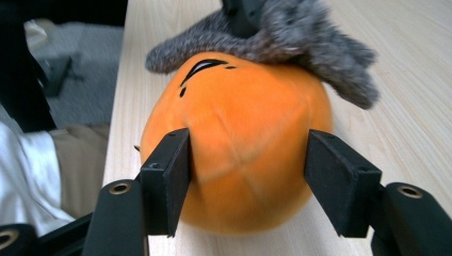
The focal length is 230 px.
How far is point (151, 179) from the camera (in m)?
0.066
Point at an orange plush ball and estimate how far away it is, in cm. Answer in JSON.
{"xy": [248, 106], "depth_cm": 9.2}
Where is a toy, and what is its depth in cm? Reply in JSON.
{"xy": [296, 38], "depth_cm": 10.6}
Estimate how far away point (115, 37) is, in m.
1.413
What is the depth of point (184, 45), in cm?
15.1
